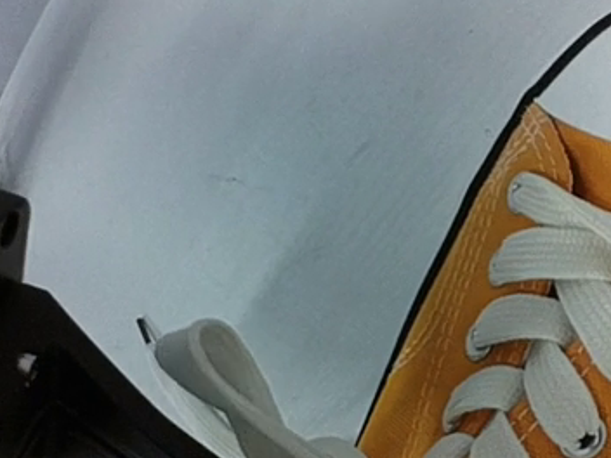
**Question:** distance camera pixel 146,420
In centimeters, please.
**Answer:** 12.6 centimeters

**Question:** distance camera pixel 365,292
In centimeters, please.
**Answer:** 20.0 centimeters

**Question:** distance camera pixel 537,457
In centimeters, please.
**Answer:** 9.9 centimeters

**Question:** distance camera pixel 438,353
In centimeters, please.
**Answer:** 13.5 centimeters

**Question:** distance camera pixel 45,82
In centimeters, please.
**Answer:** 44.5 centimeters

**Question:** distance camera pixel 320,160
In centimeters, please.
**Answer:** 22.4 centimeters

